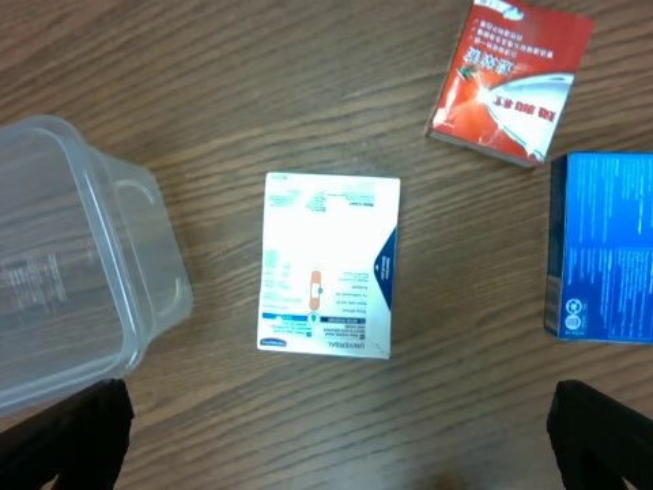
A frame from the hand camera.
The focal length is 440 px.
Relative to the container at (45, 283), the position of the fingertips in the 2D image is lower.
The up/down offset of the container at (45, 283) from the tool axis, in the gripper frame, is 8.8 cm down.
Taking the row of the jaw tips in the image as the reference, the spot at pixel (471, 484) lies below it.
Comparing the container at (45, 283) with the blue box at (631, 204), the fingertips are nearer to the blue box.
